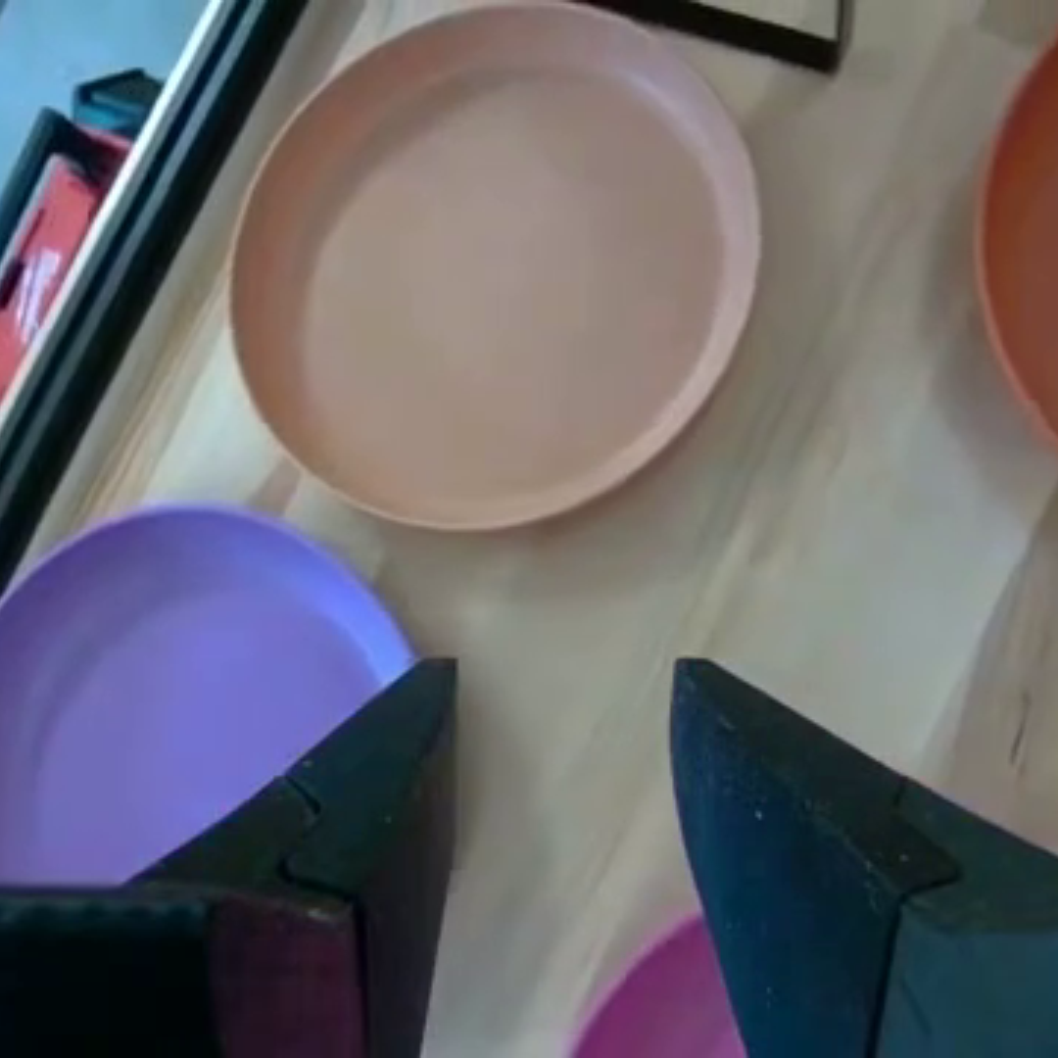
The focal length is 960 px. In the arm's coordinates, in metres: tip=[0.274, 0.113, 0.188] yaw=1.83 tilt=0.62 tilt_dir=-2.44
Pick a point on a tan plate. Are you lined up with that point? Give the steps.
Tan plate: pixel (495, 274)
Spot straight below the gripper: (714, 722)
Offset right in the image ~ -0.068 m
Offset up in the image ~ 0.157 m
Image right, in the arm's axes = (cos(yaw), sin(yaw)) = (cos(1.83), sin(1.83)) = (-0.256, 0.967)
Image up, in the arm's axes = (-sin(yaw), cos(yaw)) = (-0.967, -0.256)
Move = offset right * image right + offset up * image up = -0.068 * (-0.256, 0.967) + 0.157 * (-0.967, -0.256) = (-0.134, -0.106) m
Goal = tip + move = (0.274, 0.113) + (-0.134, -0.106) = (0.140, 0.007) m
Length of the move = sqrt((-0.134)**2 + (-0.106)**2) = 0.171 m
Lined up (within 0.02 m)? 0.171 >= 0.02, so no
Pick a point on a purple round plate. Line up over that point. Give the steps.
Purple round plate: pixel (186, 645)
Spot straight below the gripper: (714, 722)
Offset right in the image ~ -0.185 m
Offset up in the image ~ 0.028 m
Image right, in the arm's axes = (cos(yaw), sin(yaw)) = (cos(1.83), sin(1.83)) = (-0.256, 0.967)
Image up, in the arm's axes = (-sin(yaw), cos(yaw)) = (-0.967, -0.256)
Move = offset right * image right + offset up * image up = -0.185 * (-0.256, 0.967) + 0.028 * (-0.967, -0.256) = (0.020, -0.186) m
Goal = tip + move = (0.274, 0.113) + (0.020, -0.186) = (0.294, -0.073) m
Length of the move = sqrt(0.020**2 + (-0.186)**2) = 0.187 m
Lined up to begin with (within 0.02 m)? 0.187 >= 0.02, so no
